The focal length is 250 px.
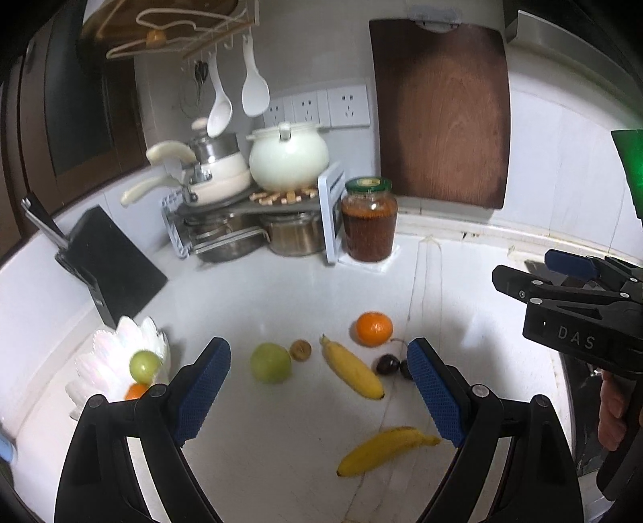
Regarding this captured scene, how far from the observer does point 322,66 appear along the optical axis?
38.6cm

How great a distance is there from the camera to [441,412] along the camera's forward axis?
0.070 m

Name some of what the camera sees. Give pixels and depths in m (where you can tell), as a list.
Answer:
- wooden cutting board (442, 117): 0.348 m
- jar (369, 219): 0.396 m
- green fruit (144, 365): 0.238 m
- black knife block (111, 266): 0.333 m
- white shell-shaped bowl (100, 354)
- small brown fruit (301, 349): 0.288 m

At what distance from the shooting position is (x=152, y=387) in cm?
6.6

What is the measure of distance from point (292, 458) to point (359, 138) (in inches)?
21.68

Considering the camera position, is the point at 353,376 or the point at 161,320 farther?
the point at 161,320

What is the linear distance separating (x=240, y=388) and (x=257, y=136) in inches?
15.98

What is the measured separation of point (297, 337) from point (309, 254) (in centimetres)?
21.2

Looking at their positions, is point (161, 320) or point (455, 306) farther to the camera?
point (161, 320)

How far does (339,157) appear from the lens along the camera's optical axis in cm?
50.4

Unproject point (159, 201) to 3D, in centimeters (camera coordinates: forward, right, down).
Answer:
(46.3, -36.5, -16.4)

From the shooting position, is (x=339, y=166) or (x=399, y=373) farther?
(x=339, y=166)

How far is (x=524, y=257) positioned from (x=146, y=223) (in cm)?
88.5

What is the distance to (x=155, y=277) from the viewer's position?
44.4cm

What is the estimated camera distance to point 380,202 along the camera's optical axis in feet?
1.283

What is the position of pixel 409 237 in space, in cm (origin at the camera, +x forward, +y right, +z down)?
(52.1, 20.3, -7.9)

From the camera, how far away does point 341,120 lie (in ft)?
1.472

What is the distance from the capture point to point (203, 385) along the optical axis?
3.08 inches
